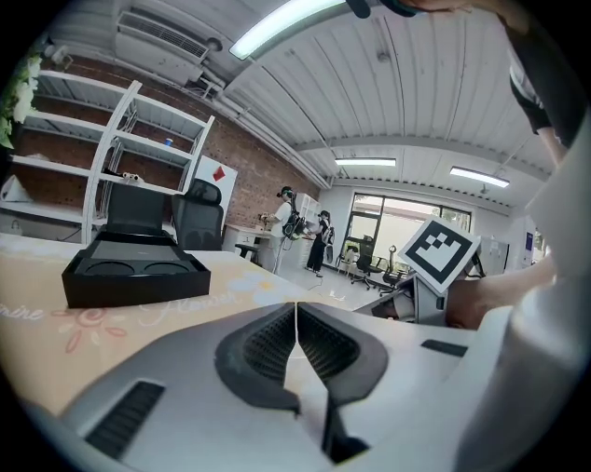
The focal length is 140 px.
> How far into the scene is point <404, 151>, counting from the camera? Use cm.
about 203.2 cm
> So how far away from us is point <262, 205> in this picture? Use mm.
about 2906 mm
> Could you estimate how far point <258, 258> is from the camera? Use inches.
about 111.0 in
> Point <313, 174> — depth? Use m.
about 3.602 m
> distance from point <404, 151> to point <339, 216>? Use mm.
about 2506 mm
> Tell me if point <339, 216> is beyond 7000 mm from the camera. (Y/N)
N
